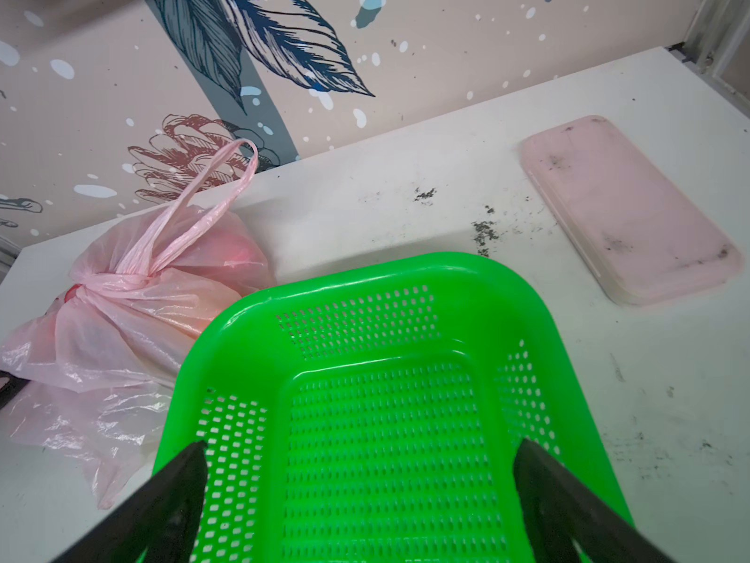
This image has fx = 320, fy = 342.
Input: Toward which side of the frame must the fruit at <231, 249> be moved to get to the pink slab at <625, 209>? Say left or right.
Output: Right
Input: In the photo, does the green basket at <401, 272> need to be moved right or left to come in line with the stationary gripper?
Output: Left
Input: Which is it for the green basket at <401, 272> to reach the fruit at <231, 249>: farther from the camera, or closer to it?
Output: Farther
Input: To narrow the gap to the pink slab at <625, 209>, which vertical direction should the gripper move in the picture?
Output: Up
